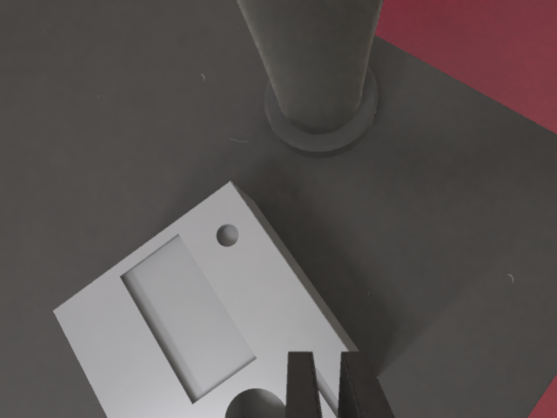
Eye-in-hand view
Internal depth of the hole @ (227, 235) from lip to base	0.9 cm
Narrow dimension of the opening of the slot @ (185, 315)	4.7 cm
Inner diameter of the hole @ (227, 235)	1.5 cm
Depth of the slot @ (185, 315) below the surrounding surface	0.4 cm
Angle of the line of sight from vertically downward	13°
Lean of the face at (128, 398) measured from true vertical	90°
